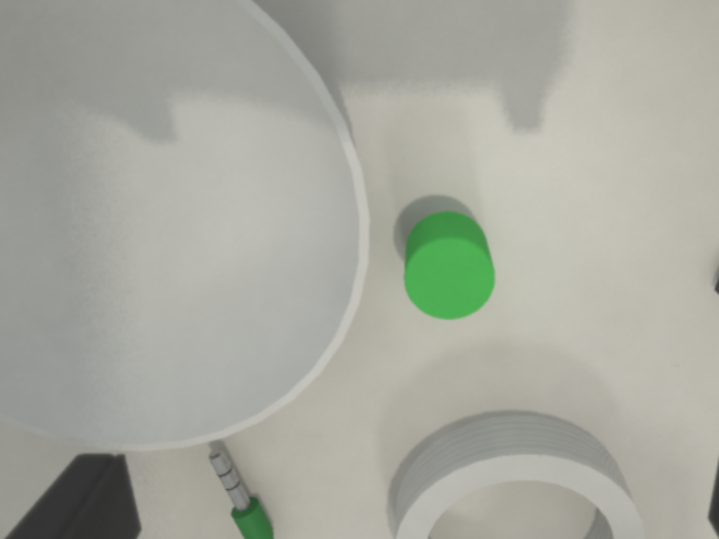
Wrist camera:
Operator: What depth does the camera see the surface at (390,283) at? [metres] Format: JSON
Robot: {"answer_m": 0.244}
Operator: Any idea how far the plug @ (244,507) is from the bowl @ (96,188)? [metres] Format: JSON
Robot: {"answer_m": 0.140}
Operator: Of the cylinder @ (448,266) and the plug @ (244,507), which one is farther from the camera? Format: JSON
Robot: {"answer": "plug"}
Operator: I need to know which of the surface at (300,101) and the bowl @ (96,188) is farther from the camera. Format: JSON
Robot: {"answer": "bowl @ (96,188)"}
Operator: How far do you reckon the surface at (390,283) is from the cylinder @ (448,266)? [metres] Format: JSON
Robot: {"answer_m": 0.038}
Operator: If you measured straight from the surface at (86,244) to the surface at (278,327) with a ruler, what would you get? [metres] Format: JSON
Robot: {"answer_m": 0.073}
Operator: The surface at (59,332) from the surface at (500,109), distance? [metres] Format: JSON
Robot: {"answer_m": 0.176}
